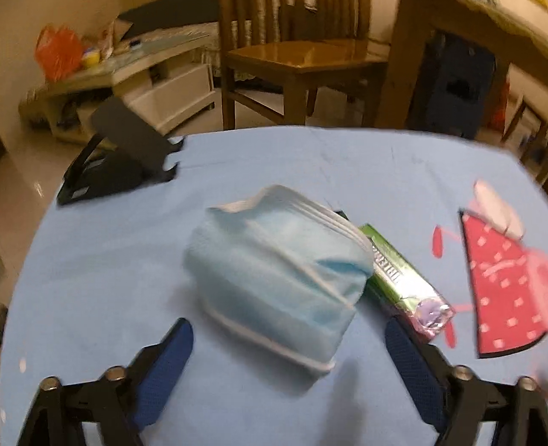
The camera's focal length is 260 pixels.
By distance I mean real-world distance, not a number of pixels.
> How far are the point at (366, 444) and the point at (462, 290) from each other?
The vector from the point at (366, 444) to the point at (462, 290) has a length of 0.120 m.
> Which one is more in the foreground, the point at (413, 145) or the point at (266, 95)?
Of the point at (413, 145) and the point at (266, 95), the lower depth value goes to the point at (413, 145).
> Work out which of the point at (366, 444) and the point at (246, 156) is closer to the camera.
Of the point at (366, 444) and the point at (246, 156), the one in front from the camera's view is the point at (366, 444).
